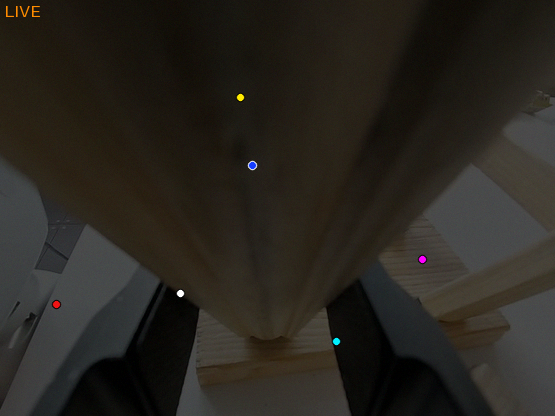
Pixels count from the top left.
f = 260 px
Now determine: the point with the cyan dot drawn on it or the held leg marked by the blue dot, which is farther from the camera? the point with the cyan dot drawn on it
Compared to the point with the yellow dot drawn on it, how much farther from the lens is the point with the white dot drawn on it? about 3.4 centimetres
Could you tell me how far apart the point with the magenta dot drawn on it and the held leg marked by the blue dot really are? about 23.5 centimetres
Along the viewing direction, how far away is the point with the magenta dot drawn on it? about 23.2 centimetres
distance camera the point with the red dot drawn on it about 21.1 centimetres
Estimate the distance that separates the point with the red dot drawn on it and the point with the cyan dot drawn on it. about 23.5 centimetres
